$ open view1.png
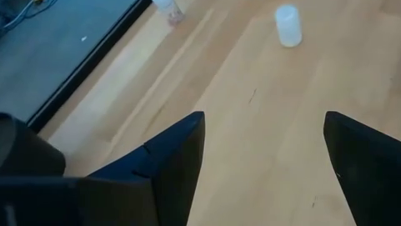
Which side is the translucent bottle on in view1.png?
right
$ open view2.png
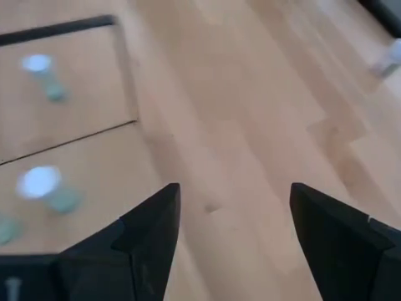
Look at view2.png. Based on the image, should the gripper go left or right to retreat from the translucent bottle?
right
